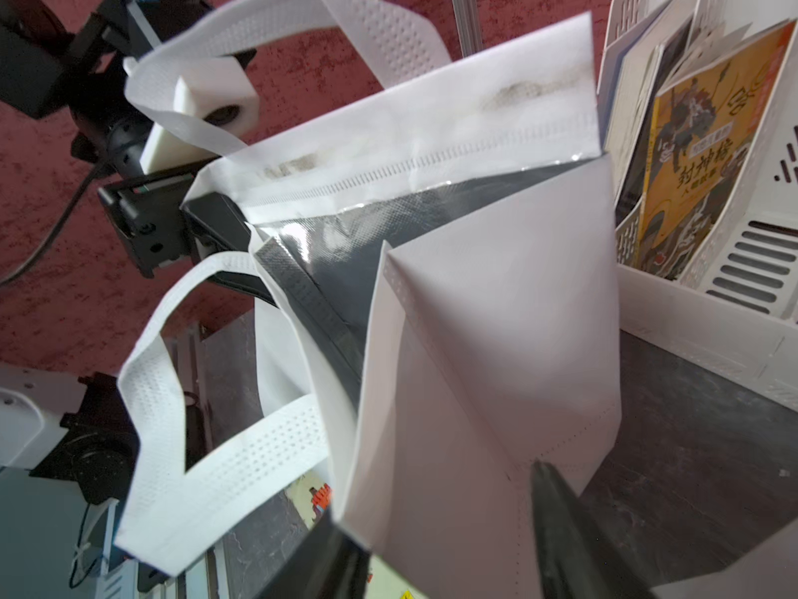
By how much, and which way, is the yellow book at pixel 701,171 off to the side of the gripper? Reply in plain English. From here, 9.7 inches to the right.
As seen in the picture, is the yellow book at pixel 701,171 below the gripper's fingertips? No.
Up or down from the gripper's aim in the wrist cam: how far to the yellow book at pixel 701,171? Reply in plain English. Move 1.6 inches up.
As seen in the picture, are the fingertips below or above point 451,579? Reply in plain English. The fingertips appear above point 451,579 in the picture.
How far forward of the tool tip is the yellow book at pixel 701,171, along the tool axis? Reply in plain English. Roughly 11.3 inches.
